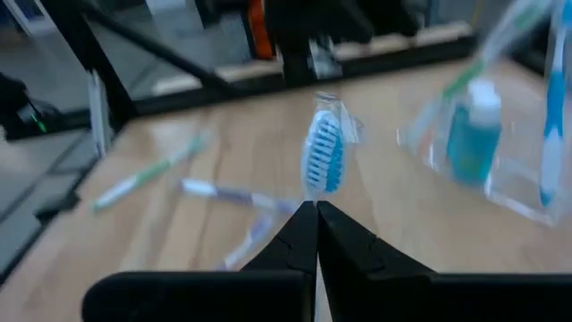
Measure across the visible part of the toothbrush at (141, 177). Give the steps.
True size ~ 18.5 cm
Opposite edges: (93, 207), (206, 139)
Size in the image = sqrt((206 - 93)**2 + (207 - 139)**2) = 132 px
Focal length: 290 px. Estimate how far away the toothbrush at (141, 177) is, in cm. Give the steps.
Depth = focal length * true size / size in the image = 290 * 18.5 / 132 = 40.6 cm
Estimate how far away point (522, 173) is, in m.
0.298
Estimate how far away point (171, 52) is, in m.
0.509
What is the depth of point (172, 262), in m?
0.303
